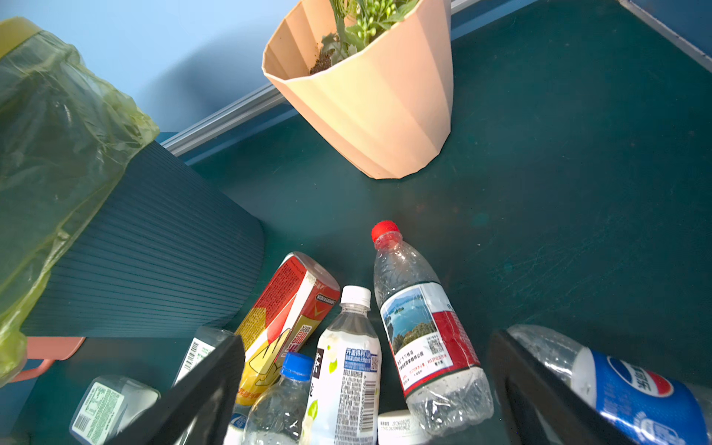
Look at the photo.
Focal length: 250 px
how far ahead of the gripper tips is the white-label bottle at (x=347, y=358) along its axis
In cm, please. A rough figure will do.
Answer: 7 cm
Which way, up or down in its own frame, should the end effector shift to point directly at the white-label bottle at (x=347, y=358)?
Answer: down
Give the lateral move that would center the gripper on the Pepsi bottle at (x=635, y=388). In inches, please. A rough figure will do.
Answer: right: 6 in
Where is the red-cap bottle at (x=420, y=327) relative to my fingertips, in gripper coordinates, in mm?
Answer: right: 49 mm, down: 74 mm, forward: 68 mm
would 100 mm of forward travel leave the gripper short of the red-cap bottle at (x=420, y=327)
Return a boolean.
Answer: false
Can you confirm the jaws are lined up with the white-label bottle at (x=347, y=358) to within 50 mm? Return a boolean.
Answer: false
